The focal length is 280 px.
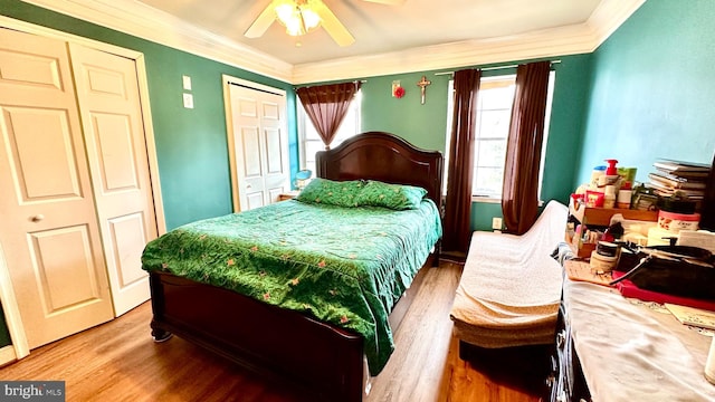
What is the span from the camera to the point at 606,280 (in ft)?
3.37

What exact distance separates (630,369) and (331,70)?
12.6ft

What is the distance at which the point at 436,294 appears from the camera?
261 centimetres

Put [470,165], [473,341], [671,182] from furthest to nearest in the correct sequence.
[470,165] > [473,341] > [671,182]

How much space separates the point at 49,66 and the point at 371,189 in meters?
2.55

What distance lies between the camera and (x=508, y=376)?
5.48 feet

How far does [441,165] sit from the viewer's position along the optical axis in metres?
3.09

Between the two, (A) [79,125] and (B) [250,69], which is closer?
(A) [79,125]

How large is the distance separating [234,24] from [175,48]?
22.9 inches

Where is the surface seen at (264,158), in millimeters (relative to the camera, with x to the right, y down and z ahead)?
(-1201, -554, 3609)

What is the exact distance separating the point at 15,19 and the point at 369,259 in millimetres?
2586

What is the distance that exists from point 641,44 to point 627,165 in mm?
732

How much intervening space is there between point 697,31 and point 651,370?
153 cm

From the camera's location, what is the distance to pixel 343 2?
7.06ft

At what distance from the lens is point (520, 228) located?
301 centimetres

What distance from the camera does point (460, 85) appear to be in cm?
304

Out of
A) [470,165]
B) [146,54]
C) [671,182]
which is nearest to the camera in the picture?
[671,182]

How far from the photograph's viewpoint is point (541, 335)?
4.96ft

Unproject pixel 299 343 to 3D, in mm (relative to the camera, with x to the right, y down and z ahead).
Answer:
(-296, 734, 1444)

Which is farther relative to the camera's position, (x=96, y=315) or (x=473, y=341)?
(x=96, y=315)

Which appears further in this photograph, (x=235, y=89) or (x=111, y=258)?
(x=235, y=89)

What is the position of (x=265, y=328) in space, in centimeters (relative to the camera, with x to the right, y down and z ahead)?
(-50, 70, 153)

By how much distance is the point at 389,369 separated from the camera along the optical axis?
174 centimetres
